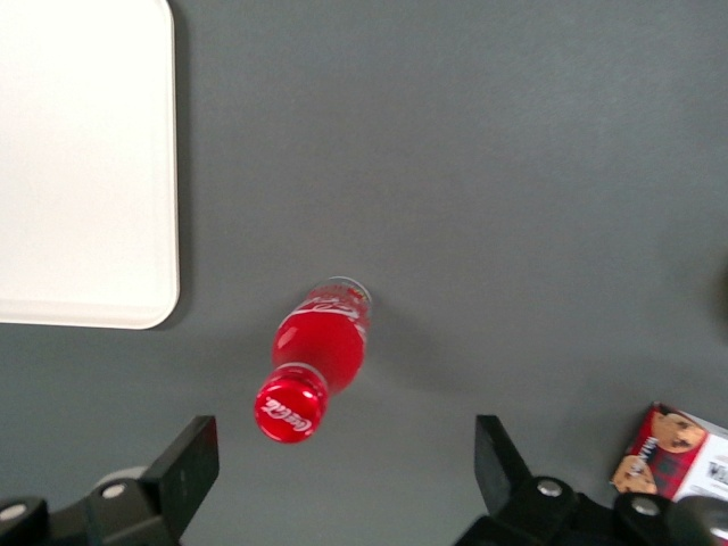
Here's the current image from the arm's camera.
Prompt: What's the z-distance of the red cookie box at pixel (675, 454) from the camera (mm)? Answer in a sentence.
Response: Seen from the camera, the red cookie box at pixel (675, 454) lies at a depth of 331 mm.

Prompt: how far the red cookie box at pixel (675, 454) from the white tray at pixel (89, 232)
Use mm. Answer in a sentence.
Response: The straight-line distance between the red cookie box at pixel (675, 454) and the white tray at pixel (89, 232) is 491 mm.

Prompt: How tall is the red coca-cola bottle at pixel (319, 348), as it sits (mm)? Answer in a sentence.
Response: The red coca-cola bottle at pixel (319, 348) rises 173 mm from the table.

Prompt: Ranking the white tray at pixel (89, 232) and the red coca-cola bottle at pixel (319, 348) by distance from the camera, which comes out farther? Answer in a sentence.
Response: In terms of distance to the camera, between the white tray at pixel (89, 232) and the red coca-cola bottle at pixel (319, 348) the larger belongs to the white tray.

